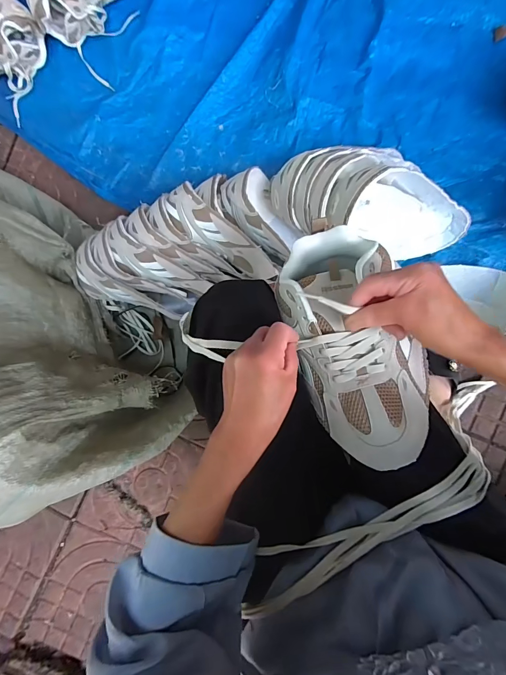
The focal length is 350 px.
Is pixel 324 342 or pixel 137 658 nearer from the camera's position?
pixel 137 658

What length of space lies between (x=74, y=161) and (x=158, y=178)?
218 mm

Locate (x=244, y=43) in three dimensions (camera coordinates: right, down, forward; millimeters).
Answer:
(-19, -643, 770)

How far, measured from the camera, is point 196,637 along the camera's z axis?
28.6 cm

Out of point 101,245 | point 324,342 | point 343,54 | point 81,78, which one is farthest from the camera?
point 81,78

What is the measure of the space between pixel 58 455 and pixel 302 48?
91.6 centimetres

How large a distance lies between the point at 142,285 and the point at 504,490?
2.565ft

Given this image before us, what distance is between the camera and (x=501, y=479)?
0.67m

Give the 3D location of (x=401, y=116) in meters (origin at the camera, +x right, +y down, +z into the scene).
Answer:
(0.303, -0.449, 0.717)

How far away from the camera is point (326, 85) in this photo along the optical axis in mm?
743

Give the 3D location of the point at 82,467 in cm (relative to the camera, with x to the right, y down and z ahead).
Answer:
(-26.6, 20.3, 55.0)

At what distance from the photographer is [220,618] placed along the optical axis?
0.35 m

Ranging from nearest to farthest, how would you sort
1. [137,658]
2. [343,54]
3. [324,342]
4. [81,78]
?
[137,658], [324,342], [343,54], [81,78]

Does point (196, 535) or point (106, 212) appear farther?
point (106, 212)

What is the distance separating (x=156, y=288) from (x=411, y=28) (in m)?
0.73

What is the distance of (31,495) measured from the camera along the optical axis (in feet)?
1.64

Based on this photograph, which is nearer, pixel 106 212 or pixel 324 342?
pixel 324 342

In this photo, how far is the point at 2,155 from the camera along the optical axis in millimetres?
860

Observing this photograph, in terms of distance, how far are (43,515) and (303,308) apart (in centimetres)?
75.4

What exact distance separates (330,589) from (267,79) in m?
0.91

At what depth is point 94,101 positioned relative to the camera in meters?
0.82

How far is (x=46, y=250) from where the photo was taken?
676 mm

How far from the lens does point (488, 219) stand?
67.9 centimetres
